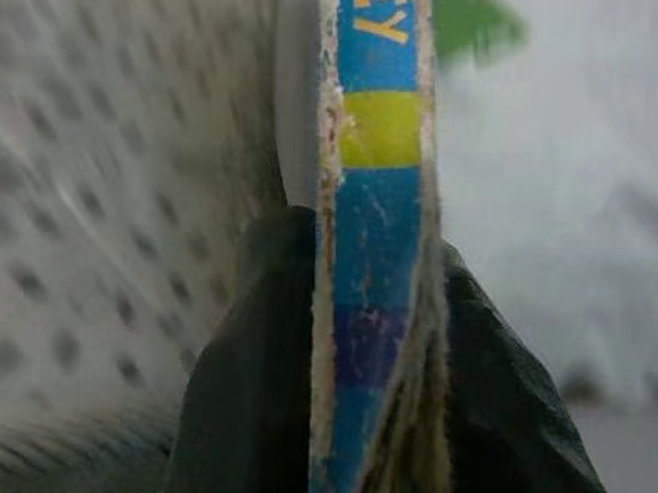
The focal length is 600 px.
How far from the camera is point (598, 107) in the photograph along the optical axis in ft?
0.619

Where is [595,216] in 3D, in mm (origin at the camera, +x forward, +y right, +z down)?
(188, 83, -10)

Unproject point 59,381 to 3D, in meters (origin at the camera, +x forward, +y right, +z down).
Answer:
(0.143, -0.065, 0.032)

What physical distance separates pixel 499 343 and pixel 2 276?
0.118 meters

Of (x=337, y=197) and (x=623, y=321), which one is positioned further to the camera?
(x=623, y=321)

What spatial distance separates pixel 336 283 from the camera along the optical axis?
0.061 meters

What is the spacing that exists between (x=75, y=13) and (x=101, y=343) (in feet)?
0.313

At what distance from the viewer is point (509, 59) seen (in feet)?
0.615

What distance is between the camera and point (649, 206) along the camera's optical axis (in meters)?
0.191

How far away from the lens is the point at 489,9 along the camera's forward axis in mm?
190

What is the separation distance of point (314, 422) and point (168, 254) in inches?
4.90

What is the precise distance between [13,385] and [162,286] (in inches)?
1.86

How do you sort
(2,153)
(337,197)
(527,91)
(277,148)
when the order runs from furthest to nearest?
(277,148), (527,91), (2,153), (337,197)

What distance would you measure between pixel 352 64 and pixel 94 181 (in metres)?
0.116

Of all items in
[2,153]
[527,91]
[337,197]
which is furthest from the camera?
[527,91]

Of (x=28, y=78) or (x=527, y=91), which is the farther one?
(x=527, y=91)

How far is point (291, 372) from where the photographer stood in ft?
0.223

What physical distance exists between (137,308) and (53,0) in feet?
0.298

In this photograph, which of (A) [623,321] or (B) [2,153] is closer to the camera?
(B) [2,153]

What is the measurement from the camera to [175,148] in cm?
18.7

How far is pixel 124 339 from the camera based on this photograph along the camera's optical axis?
15.8 centimetres

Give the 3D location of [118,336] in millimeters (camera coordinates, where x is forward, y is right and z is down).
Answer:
(157, -56, 24)

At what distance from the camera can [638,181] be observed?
0.190 m
